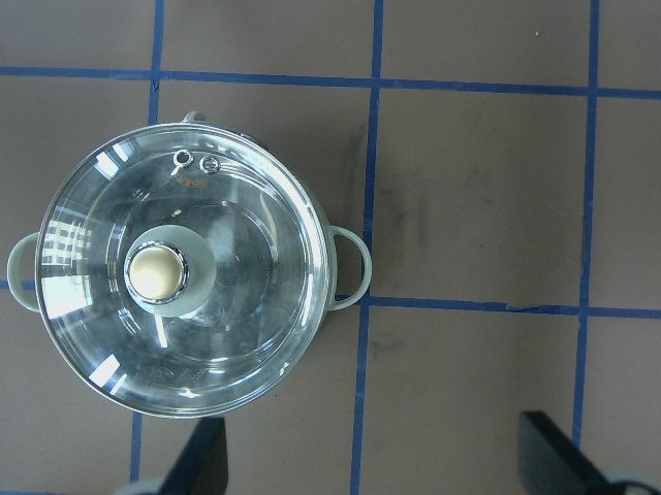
Depth to the spot at (x=571, y=29), please. A rough figure will do.
52 cm
Estimate the real-world distance between the spot at (x=363, y=179) and the spot at (x=115, y=442). A rough figure will do.
40 cm
How far off is the spot at (x=115, y=442) from whoever took this picture? A rough figure will do.
53 cm
Say the depth of the spot at (x=429, y=137). A rough figure will do.
52 cm
Estimate how far from the lens the spot at (x=363, y=179) is. A rough figure will do.
52 cm
